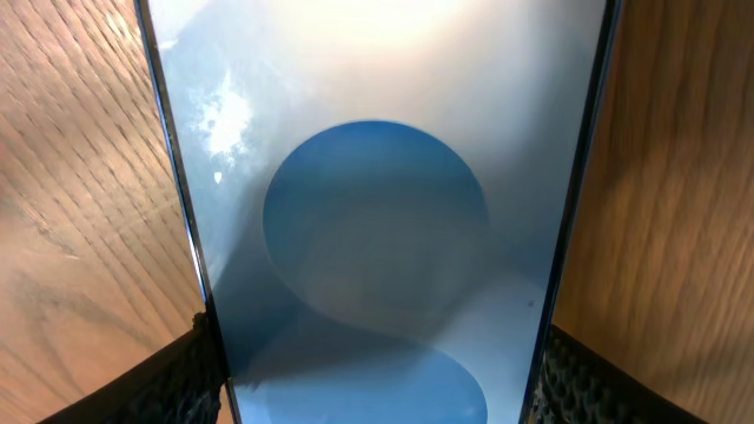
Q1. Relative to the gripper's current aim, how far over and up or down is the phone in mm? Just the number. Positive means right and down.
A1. +1, -56

